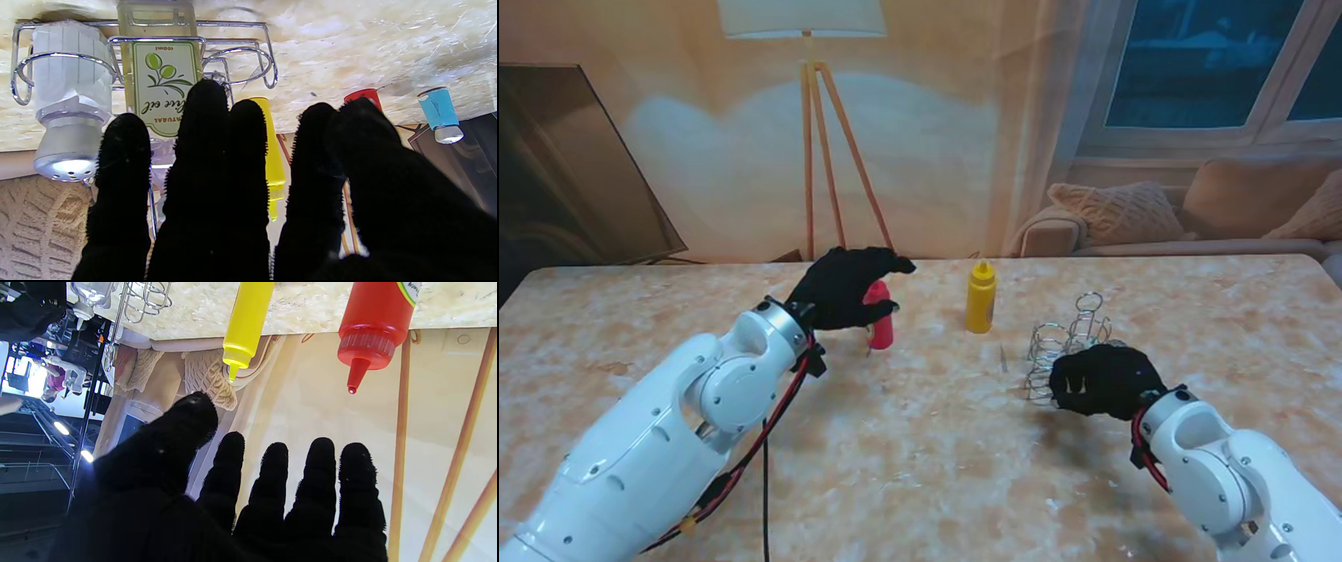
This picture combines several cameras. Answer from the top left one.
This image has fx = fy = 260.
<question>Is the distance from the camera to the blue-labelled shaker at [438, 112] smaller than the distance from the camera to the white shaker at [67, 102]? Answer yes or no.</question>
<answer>No</answer>
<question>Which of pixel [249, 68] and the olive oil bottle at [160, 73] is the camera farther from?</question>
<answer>My answer is pixel [249, 68].</answer>
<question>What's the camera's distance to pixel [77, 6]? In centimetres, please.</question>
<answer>14.7 cm or so.</answer>
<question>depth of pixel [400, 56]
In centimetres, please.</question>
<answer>Its depth is about 29.6 cm.</answer>
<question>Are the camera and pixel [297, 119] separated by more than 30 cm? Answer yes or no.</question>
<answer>Yes</answer>
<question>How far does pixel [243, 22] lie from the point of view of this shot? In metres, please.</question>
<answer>I'd say 0.188 m.</answer>
